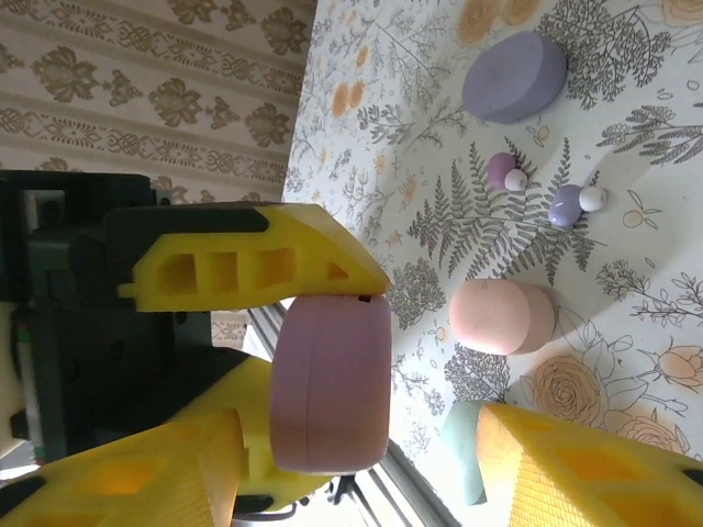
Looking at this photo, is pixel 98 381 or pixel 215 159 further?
pixel 215 159

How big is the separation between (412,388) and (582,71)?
0.760 feet

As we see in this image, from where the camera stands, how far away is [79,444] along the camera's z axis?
11.7 centimetres

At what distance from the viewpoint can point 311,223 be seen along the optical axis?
10.8 centimetres

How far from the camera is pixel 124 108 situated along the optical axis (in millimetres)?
591

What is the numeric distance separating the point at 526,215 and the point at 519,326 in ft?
0.226

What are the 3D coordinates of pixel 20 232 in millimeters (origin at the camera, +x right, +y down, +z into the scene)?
(-85, -8, 108)

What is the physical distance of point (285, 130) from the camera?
0.694m

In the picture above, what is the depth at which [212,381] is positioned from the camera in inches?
5.69

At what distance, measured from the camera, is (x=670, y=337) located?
175 millimetres

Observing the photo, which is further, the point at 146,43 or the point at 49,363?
the point at 146,43

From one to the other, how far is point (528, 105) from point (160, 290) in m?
0.212

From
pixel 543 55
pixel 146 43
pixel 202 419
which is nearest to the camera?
pixel 202 419

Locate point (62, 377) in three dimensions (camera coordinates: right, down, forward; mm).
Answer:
(-76, 30, 111)

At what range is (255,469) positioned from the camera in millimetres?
115

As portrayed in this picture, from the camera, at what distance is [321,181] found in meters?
0.515

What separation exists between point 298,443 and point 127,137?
634 millimetres

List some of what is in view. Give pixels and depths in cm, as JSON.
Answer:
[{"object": "darker purple earbud", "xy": [504, 167], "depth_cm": 24.8}, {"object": "pink case", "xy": [504, 316], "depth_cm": 21.9}, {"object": "paler purple earbud", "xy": [568, 204], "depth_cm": 20.7}, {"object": "purple case", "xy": [515, 77], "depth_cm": 22.8}, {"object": "green case", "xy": [461, 445], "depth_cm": 23.5}]
